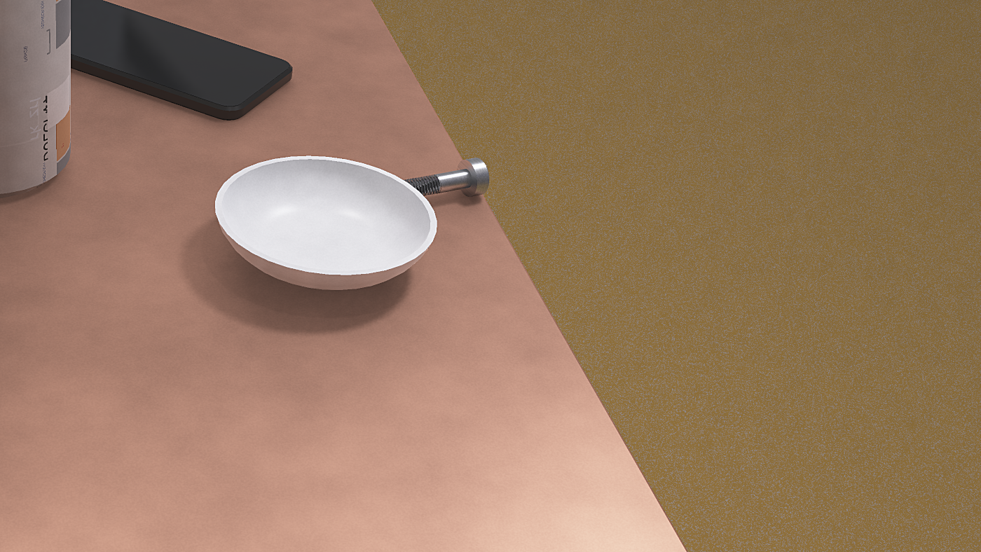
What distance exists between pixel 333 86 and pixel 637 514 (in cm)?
35.3

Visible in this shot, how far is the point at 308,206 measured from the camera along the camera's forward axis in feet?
2.262

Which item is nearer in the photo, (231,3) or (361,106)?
(361,106)

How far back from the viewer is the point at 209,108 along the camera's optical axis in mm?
755

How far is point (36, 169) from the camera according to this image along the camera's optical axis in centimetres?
66.2

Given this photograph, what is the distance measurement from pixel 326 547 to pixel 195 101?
12.64 inches

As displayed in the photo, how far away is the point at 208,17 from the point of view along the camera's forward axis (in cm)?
85.8

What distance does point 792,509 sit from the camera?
179.9cm

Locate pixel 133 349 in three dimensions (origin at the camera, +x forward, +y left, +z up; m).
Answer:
(0.589, 0.145, -0.030)

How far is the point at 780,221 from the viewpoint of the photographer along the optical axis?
2403 mm

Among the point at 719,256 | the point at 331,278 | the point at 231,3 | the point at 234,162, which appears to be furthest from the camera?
the point at 719,256

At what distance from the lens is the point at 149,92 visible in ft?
2.509

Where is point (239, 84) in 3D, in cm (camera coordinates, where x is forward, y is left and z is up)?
(77.6, 13.5, 10.3)

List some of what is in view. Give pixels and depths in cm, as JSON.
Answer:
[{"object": "bolt", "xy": [460, 178], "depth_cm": 72.1}]

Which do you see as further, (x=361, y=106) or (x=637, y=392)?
(x=637, y=392)

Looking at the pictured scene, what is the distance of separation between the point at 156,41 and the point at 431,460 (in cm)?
35.3

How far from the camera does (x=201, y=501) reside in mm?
523

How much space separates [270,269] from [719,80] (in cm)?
230.6
